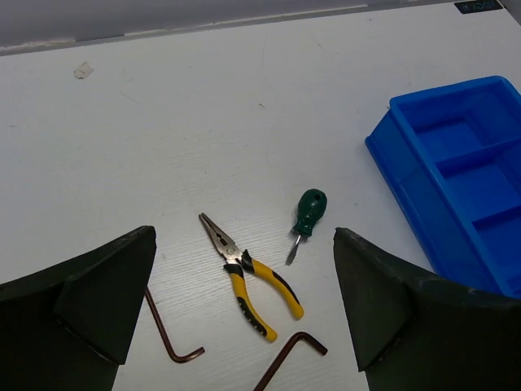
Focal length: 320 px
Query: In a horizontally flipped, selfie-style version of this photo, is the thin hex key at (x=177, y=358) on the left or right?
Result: right
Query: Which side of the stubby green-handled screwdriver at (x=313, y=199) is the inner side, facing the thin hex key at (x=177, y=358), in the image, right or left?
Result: left
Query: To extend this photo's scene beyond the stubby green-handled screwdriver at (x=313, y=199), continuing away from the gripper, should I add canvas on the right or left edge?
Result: right
